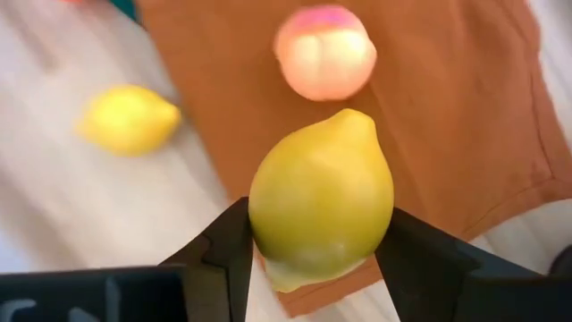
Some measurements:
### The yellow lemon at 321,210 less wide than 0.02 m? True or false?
False

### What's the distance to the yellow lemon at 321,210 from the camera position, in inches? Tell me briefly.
From where the picture was taken, the yellow lemon at 321,210 is about 3.0 in away.

